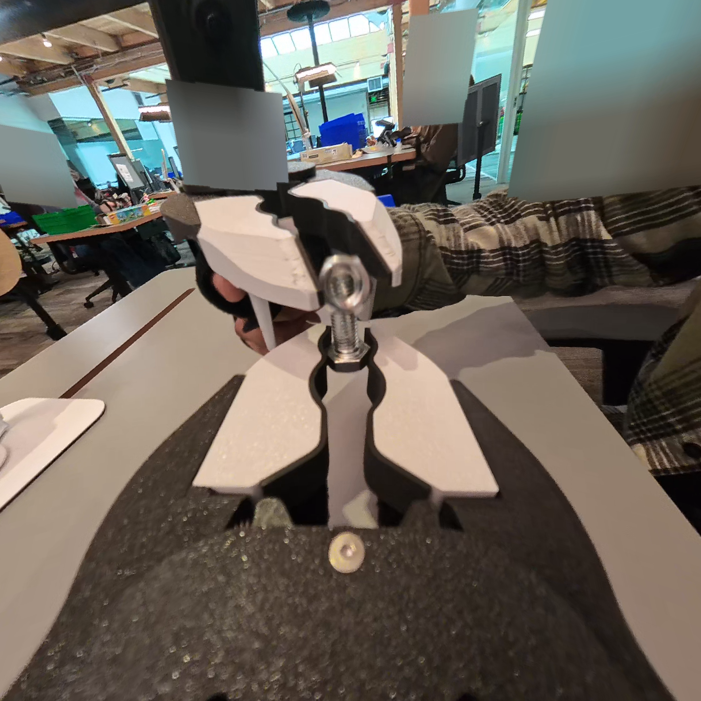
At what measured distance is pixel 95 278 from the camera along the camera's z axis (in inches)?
143.11

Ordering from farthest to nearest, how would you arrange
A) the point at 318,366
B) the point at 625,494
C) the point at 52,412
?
the point at 52,412 → the point at 625,494 → the point at 318,366

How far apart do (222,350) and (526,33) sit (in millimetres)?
5448

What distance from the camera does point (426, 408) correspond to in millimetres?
83

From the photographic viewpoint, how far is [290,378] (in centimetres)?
9.3

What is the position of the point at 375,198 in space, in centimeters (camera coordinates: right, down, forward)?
(1.0, -5.9, 11.5)

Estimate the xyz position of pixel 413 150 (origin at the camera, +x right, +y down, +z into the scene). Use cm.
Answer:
(32.8, -104.6, 154.2)

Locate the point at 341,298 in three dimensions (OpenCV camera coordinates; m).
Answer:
(-0.003, -0.017, 0.095)

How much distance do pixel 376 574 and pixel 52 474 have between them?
0.38 m

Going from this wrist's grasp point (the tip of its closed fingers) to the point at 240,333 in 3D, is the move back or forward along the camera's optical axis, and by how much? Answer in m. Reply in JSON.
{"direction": "forward", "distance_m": 0.040}

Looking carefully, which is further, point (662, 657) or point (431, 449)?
point (662, 657)

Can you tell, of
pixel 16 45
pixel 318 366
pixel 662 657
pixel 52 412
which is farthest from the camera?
pixel 16 45

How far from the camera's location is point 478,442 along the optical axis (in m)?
0.07

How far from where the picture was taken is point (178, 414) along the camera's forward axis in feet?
1.05

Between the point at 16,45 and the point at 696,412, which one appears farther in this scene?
the point at 16,45

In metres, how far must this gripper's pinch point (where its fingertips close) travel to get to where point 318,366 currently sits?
0.05

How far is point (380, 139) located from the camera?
6.674ft

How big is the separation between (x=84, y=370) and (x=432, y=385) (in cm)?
53.4

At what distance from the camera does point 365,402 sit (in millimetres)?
293

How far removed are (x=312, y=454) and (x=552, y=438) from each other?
0.779 feet

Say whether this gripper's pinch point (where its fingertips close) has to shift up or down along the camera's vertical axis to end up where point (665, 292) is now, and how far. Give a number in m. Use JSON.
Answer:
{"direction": "up", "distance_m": 0.250}

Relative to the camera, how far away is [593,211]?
25.5 centimetres

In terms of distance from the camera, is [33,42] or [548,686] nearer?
[548,686]

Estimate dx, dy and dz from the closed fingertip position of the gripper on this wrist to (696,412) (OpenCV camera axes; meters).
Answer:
(0.261, 0.056, 0.077)

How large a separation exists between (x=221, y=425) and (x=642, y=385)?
0.36 m

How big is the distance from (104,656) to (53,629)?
1.3 centimetres

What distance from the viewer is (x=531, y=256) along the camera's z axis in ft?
0.92
